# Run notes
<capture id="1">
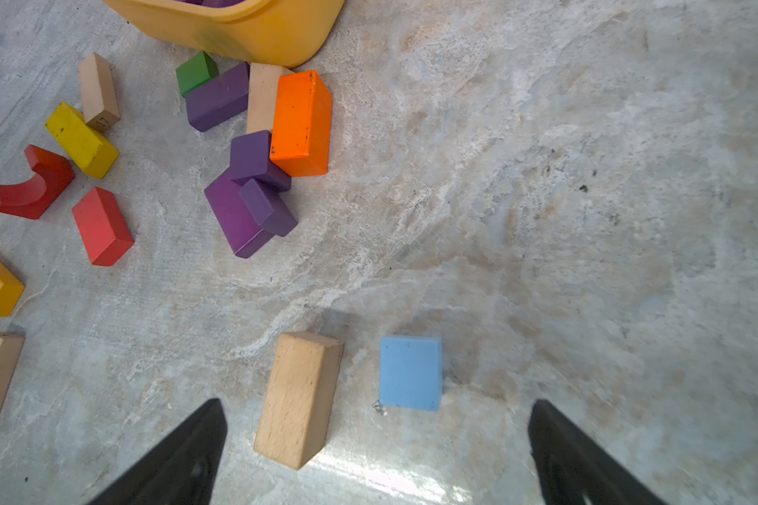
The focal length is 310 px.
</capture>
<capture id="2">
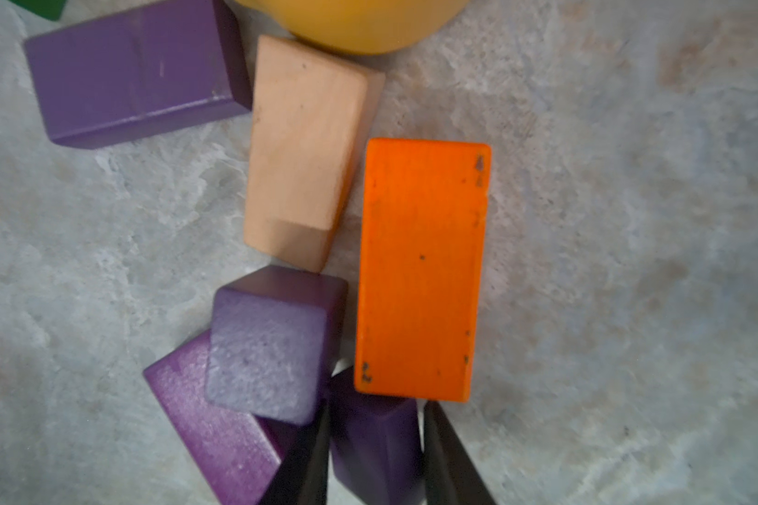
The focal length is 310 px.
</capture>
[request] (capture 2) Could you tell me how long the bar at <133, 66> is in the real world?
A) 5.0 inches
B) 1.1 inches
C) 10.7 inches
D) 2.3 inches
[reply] D
